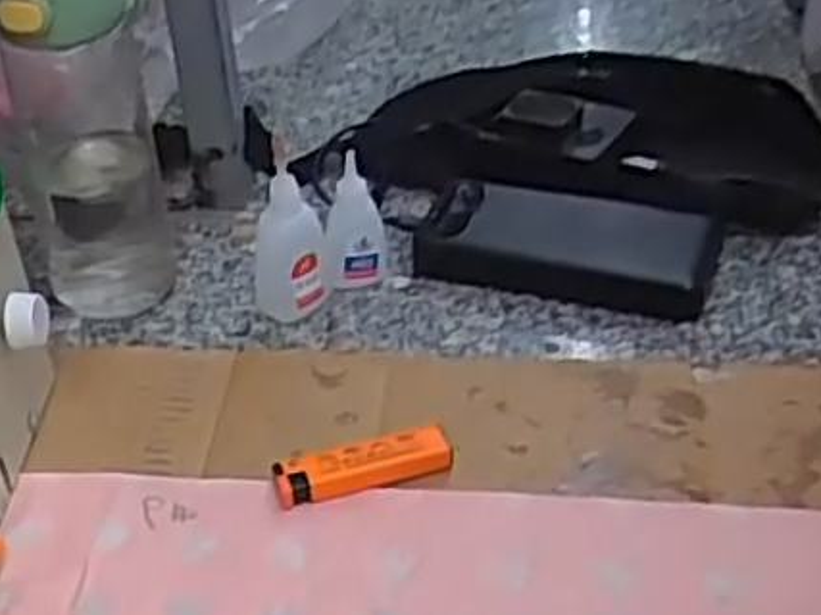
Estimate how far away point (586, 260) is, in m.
0.657
